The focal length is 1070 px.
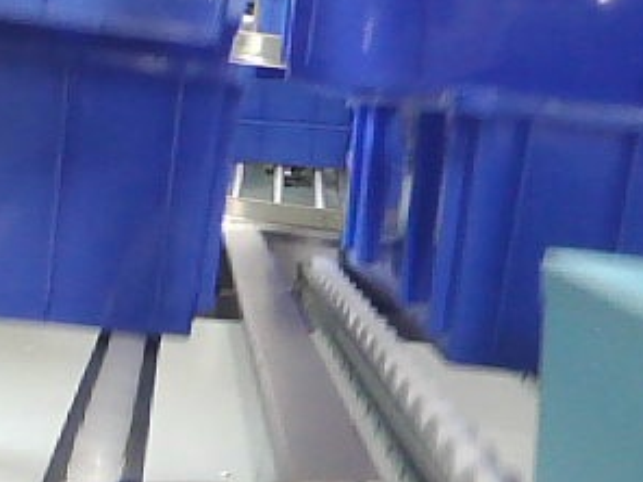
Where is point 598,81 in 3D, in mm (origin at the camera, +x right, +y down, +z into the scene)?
(234, -136, 938)

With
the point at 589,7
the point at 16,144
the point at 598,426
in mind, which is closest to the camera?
the point at 598,426

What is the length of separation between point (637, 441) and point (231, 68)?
0.347 m

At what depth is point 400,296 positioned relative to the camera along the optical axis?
840 millimetres

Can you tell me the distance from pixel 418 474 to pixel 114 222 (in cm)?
23.3

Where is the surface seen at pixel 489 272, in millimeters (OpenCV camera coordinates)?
(106, 20, 691)

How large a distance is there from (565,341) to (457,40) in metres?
0.536

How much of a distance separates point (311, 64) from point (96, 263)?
0.386 meters

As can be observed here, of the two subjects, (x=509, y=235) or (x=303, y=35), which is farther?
(x=303, y=35)

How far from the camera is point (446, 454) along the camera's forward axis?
53.2 cm

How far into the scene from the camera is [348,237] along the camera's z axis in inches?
41.74

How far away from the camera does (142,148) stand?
0.624m

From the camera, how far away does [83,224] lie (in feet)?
2.068

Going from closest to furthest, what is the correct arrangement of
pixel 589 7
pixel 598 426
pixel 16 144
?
pixel 598 426
pixel 16 144
pixel 589 7

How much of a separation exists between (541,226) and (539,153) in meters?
0.047

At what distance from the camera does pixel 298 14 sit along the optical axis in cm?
96.2

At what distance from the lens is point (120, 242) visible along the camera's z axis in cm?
63.7

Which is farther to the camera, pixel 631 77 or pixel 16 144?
pixel 631 77

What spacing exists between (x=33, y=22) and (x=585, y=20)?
1.699 feet

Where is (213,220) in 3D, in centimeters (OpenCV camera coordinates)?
(-6.6, -1.3, 65.3)

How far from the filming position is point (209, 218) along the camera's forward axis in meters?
0.651

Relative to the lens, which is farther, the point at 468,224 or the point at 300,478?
the point at 468,224

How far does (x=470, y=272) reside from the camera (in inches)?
27.26
